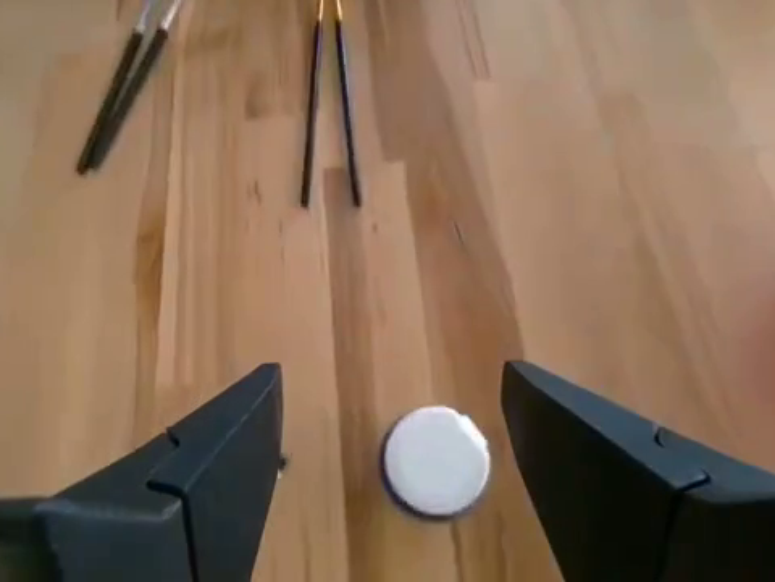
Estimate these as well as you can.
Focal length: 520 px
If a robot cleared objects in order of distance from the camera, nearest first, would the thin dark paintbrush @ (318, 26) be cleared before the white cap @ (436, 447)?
no

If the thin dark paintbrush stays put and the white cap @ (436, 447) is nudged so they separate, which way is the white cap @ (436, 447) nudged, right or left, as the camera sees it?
right

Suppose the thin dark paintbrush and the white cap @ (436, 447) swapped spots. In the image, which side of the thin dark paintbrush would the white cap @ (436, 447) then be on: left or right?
left

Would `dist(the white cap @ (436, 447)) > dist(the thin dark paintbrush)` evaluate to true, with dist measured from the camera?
no

